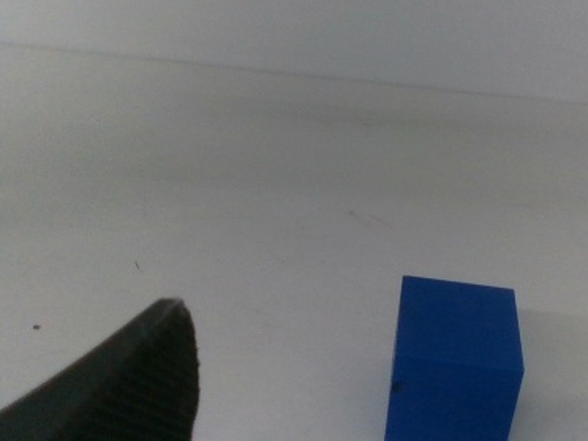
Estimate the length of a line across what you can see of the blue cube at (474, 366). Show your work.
True size ≈ 4.7 cm
Edges: (394, 357), (523, 372)
Apparent size = √((523 − 394)² + (372 − 357)²) = 130 px
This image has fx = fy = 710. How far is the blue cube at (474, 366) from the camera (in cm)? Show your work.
Distance from the camera = focal length × true size ÷ apparent size = 710 × 4.7 ÷ 130 = 25.7 cm
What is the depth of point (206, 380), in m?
0.312
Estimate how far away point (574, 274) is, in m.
0.407
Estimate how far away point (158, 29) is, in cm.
64.2
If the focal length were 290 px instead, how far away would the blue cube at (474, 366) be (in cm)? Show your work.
Distance from the camera = focal length × true size ÷ apparent size = 290 × 4.7 ÷ 130 = 10.5 cm
